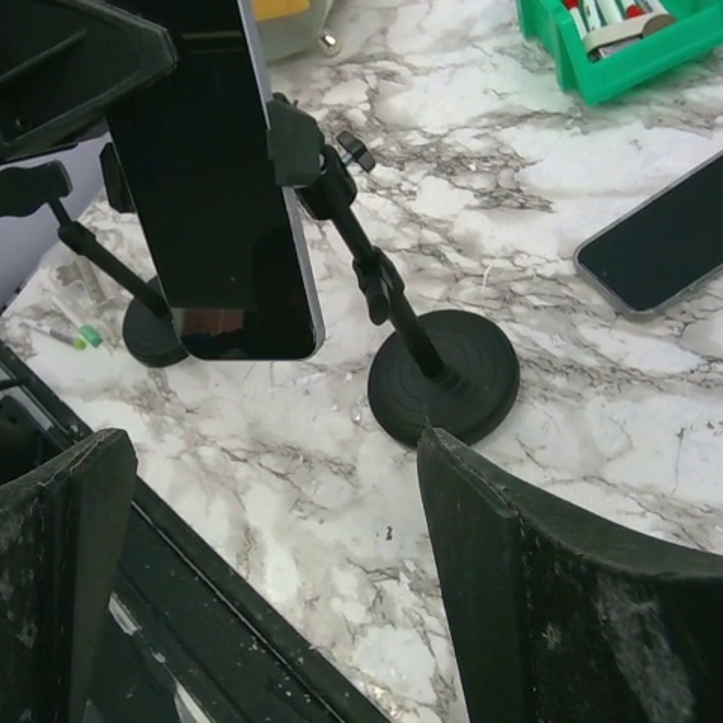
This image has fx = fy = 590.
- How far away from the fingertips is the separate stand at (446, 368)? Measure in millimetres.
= 304
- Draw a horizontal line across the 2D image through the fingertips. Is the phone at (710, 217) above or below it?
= above
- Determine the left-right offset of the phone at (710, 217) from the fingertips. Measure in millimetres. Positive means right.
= +294
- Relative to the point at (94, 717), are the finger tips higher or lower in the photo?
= higher
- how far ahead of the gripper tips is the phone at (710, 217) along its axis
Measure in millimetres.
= 256
